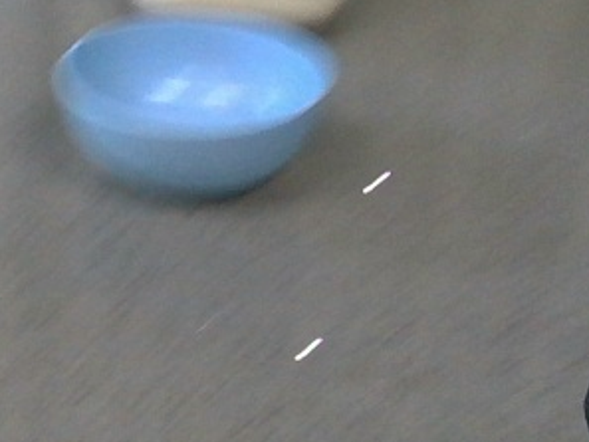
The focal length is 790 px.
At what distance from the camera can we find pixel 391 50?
22.09 inches

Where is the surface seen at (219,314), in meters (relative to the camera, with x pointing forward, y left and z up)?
(0.321, 0.031, -0.038)

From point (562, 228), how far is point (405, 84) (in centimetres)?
15.9

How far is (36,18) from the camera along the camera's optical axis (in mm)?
555

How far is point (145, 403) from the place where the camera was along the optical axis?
27.8 cm

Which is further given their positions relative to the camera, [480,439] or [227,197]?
[227,197]

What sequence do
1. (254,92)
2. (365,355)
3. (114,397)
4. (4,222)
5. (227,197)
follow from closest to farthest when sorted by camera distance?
(114,397) → (365,355) → (4,222) → (227,197) → (254,92)

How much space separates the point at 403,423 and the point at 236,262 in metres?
0.103

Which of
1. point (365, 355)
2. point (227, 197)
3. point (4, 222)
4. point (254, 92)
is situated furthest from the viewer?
point (254, 92)

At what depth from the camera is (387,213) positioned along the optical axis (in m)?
0.394

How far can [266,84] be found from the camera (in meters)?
0.457

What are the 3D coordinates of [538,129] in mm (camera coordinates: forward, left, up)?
(478, -138, 52)

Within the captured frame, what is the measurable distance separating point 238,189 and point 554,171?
0.559 ft

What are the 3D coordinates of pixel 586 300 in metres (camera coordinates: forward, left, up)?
(0.354, -0.121, -0.033)

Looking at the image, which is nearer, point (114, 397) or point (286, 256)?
point (114, 397)

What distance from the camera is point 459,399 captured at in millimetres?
298

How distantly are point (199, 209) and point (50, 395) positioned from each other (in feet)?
0.437

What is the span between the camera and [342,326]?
0.323 meters

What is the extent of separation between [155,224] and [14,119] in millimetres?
129

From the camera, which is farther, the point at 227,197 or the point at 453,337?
the point at 227,197

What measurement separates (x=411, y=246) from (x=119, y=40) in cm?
19.9

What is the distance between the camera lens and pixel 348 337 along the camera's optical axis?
1.042ft

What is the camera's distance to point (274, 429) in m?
0.276
